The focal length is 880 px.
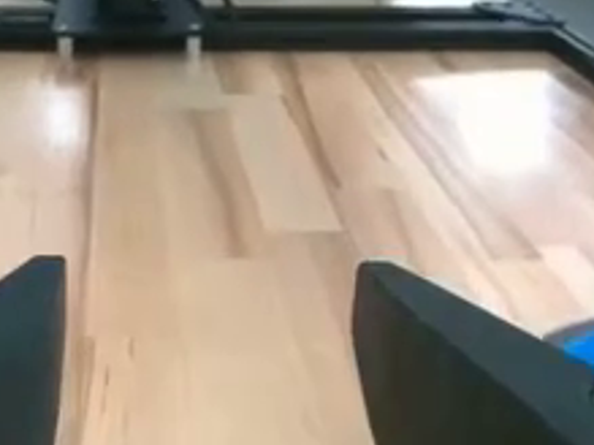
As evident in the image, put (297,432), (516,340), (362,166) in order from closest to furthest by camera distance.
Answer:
(516,340) < (297,432) < (362,166)

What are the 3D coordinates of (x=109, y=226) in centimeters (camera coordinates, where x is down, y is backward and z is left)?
(0.2, -46.3, 10.1)

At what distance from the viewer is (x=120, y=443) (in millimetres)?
325

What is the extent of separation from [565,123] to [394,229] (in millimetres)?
219

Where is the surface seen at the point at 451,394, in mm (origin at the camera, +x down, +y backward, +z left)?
(15, -85, -13)

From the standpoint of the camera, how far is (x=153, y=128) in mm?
580

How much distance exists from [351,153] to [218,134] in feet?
0.287

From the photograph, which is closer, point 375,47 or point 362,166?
point 362,166

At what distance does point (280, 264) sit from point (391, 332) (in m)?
0.350

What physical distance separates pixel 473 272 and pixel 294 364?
0.123 meters

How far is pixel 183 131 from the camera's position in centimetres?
58.4

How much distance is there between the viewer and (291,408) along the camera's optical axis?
354mm

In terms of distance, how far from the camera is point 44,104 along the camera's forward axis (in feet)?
1.978

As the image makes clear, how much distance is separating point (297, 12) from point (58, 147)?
0.328 metres

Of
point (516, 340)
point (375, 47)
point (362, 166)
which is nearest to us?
point (516, 340)

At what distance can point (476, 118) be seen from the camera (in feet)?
2.115

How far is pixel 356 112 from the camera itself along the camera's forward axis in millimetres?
638

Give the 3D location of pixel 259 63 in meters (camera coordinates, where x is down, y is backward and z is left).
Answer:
(-0.129, -0.713, 0.032)

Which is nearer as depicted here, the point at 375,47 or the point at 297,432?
the point at 297,432

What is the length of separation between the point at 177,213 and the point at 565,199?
22.6 cm

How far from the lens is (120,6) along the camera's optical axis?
2.359 feet

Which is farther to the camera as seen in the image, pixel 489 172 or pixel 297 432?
pixel 489 172

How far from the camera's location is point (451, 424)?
3.34 inches
